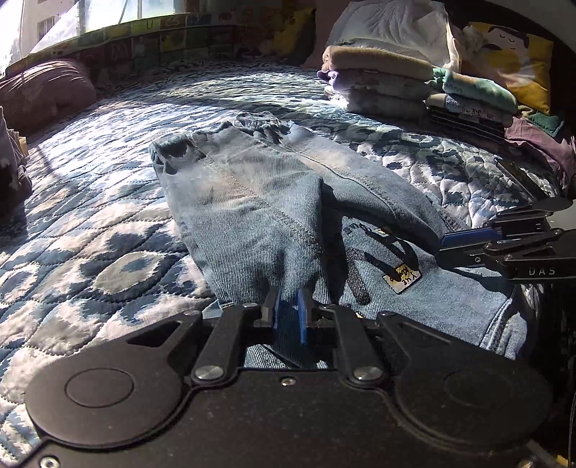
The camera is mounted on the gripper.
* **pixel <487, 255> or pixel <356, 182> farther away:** Pixel <356, 182>
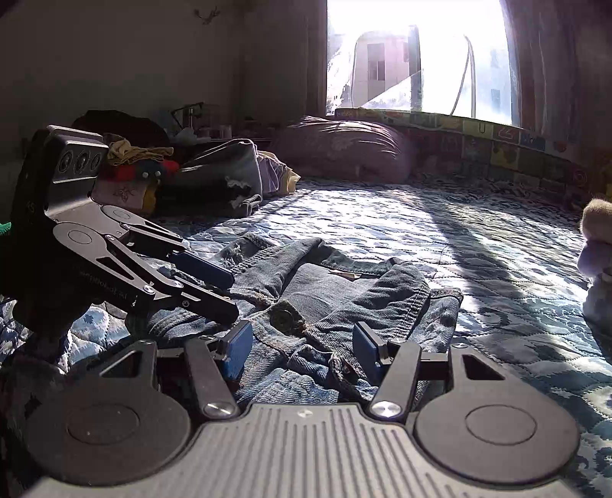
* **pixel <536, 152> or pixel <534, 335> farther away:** Pixel <536, 152>
